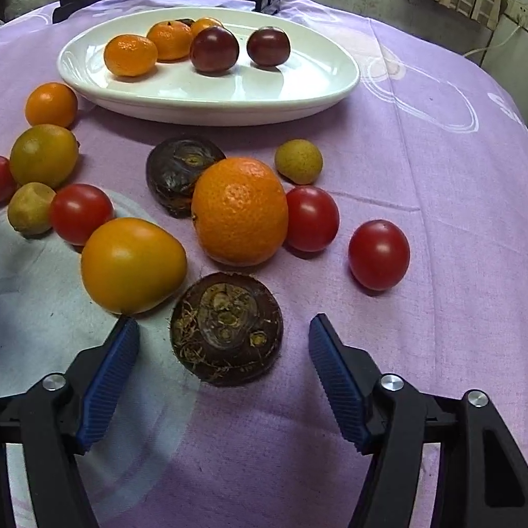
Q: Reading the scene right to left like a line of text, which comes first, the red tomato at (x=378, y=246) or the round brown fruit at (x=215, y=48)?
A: the red tomato
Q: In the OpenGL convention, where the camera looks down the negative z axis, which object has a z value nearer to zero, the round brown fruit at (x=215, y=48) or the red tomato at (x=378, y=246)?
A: the red tomato
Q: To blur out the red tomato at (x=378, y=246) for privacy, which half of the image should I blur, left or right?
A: right
